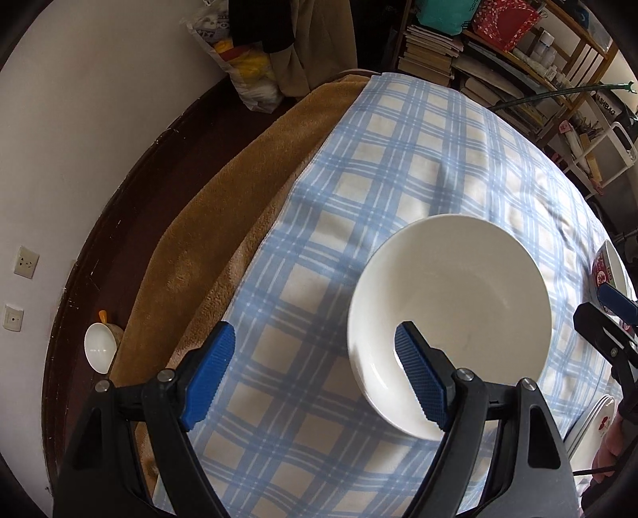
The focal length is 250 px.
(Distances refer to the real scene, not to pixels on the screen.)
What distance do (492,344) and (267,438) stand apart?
175mm

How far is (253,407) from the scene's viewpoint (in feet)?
0.50

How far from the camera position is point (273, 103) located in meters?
0.77

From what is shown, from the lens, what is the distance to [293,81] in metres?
0.70

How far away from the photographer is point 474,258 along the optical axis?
0.14 m

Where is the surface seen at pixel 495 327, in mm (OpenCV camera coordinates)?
(127, 48, 136)

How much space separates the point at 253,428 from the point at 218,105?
3.393 ft

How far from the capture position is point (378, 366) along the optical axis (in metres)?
0.12

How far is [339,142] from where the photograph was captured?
0.23 metres

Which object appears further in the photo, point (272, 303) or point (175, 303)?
point (175, 303)

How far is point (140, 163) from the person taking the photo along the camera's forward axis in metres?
0.64

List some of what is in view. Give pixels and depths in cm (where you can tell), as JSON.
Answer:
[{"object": "small white dish", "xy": [97, 347]}, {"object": "plain white bowl", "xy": [451, 319], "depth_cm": 15.3}]

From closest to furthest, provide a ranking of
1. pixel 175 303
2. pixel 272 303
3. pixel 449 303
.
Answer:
pixel 449 303 → pixel 272 303 → pixel 175 303

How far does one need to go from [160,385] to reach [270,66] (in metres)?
0.88

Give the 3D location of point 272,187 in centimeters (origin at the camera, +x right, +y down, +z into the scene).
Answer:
(-5.0, -8.4, 27.3)

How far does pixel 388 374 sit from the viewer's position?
126 mm

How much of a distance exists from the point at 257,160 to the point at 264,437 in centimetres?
28.8

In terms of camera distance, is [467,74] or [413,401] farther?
[467,74]
